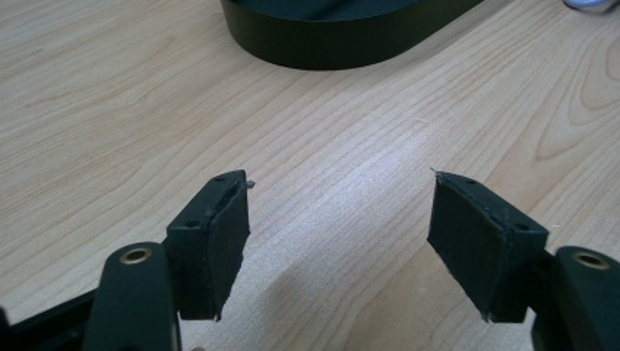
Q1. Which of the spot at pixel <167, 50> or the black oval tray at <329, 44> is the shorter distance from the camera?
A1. The black oval tray at <329, 44>

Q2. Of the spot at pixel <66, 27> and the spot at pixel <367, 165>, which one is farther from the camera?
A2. The spot at pixel <66, 27>

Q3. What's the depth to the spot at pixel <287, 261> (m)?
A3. ~0.126 metres

